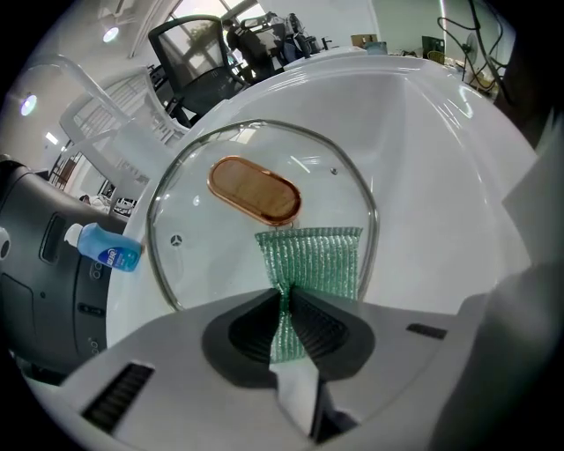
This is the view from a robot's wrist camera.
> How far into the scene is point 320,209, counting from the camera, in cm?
Approximately 17.4 cm
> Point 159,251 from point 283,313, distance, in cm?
Approximately 16.9 cm
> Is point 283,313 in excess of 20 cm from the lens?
No
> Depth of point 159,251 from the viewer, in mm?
Approximately 136 mm
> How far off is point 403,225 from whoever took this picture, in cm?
Approximately 15.5 cm
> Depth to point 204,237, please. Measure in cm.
Approximately 16.4 cm
